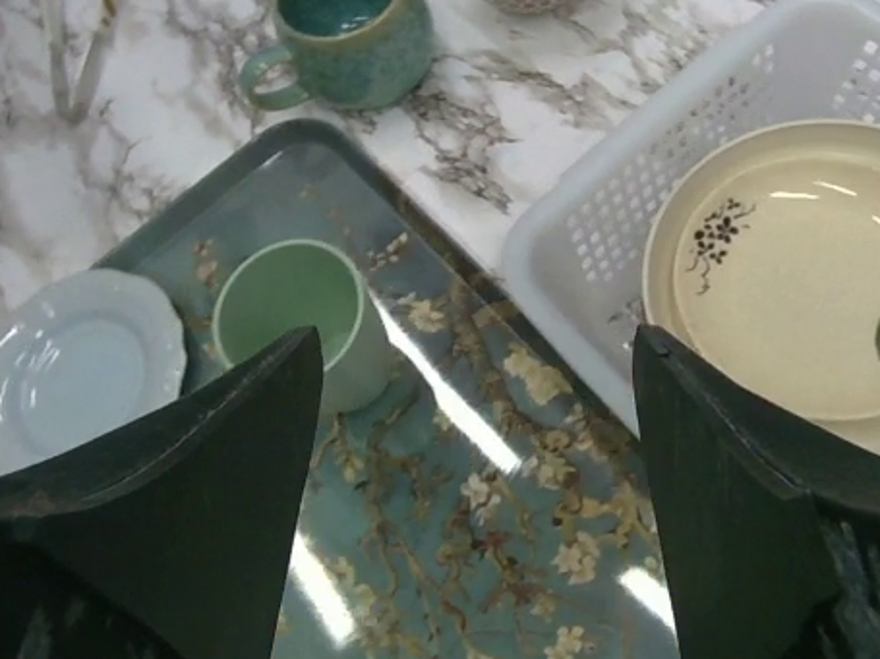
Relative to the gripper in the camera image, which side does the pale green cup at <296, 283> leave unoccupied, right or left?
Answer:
right
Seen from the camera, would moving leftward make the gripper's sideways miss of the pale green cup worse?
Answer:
no
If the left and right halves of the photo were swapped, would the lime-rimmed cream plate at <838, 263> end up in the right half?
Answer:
no
